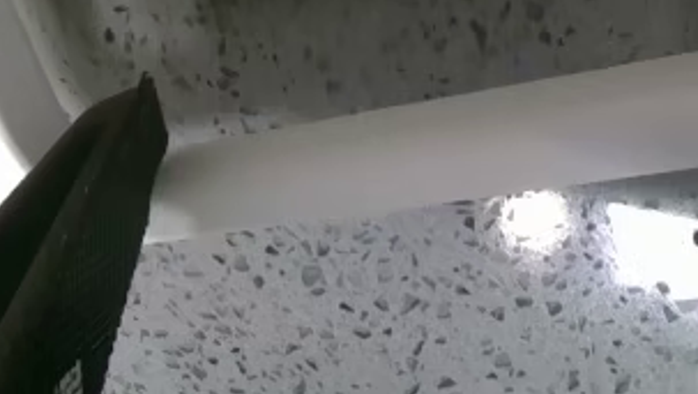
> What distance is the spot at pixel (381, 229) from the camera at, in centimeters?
That's 15.3 cm.
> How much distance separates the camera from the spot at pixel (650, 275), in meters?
0.141 m, roughly.
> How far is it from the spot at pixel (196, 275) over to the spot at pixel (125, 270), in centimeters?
Close to 6.3 cm.
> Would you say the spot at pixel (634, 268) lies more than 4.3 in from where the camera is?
Yes
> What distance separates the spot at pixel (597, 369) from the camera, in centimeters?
It's about 15.2 cm away.
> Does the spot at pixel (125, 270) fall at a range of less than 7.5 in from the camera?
Yes
